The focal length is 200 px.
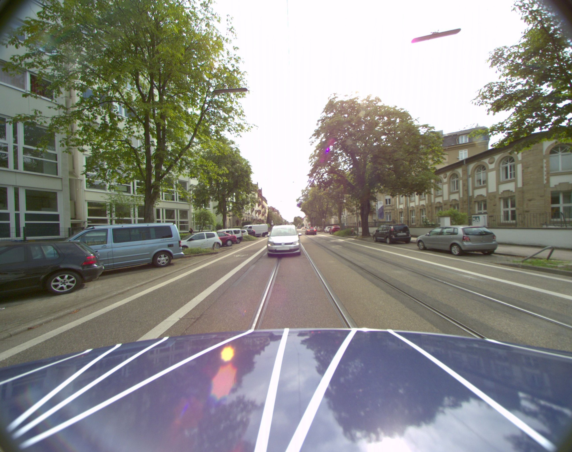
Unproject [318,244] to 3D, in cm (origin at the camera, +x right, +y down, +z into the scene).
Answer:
(289, 146, 1821)

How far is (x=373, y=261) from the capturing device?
8.94 meters

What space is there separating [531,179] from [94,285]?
27.4 meters

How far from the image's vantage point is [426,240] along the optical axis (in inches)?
454

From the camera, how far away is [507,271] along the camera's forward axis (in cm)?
700

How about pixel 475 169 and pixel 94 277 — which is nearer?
pixel 94 277

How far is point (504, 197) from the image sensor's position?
17.6 metres

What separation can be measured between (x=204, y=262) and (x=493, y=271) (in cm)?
1193

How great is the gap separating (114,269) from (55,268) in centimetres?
254

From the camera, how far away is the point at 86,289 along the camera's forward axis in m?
6.27

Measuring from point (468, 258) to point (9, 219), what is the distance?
23.5m

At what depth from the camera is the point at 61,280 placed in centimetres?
530

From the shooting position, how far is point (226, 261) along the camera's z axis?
10675 mm

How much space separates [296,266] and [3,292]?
792 centimetres

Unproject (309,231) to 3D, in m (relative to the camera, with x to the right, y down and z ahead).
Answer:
(4.00, 0.55, 35.84)

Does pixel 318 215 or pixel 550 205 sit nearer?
pixel 550 205

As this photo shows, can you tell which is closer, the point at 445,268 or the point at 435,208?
the point at 445,268

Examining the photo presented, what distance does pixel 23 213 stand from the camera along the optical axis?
11146 mm

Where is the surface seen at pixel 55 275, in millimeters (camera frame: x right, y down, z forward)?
(-6005, 1225, 5210)

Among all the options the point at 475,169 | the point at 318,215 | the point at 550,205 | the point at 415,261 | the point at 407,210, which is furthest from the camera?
the point at 318,215

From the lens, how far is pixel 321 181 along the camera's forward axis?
27538 millimetres

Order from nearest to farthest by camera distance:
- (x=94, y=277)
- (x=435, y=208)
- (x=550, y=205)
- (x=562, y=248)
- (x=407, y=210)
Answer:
1. (x=94, y=277)
2. (x=562, y=248)
3. (x=550, y=205)
4. (x=435, y=208)
5. (x=407, y=210)

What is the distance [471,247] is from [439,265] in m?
2.53
